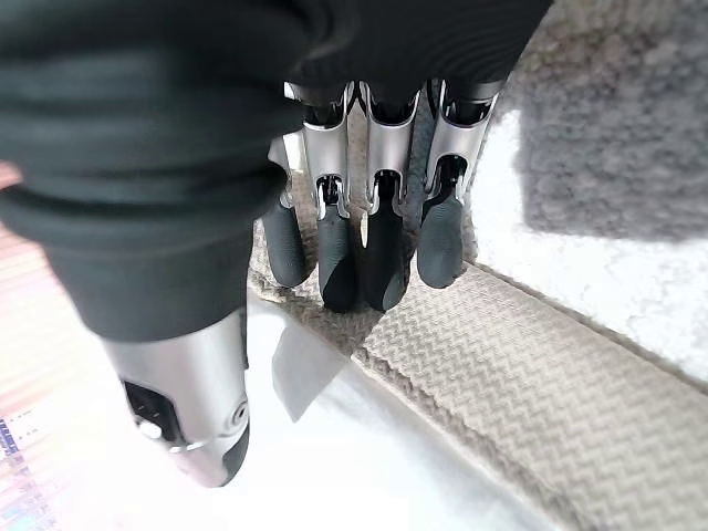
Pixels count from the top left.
The distance from the surface at (393, 105) to the surface at (351, 261) is 0.05 metres.
Between the surface at (193, 427) and the surface at (393, 105), the one more in the foreground is the surface at (193, 427).
The Euclidean distance from the surface at (458, 160) to the surface at (21, 214) measures 0.11 metres.
The range from the camera to the surface at (693, 469) is 0.09 metres.
In camera coordinates, the surface at (521, 445) has a depth of 0.09 metres.
From the viewpoint of this photo, the surface at (351, 261) is 0.13 metres away.
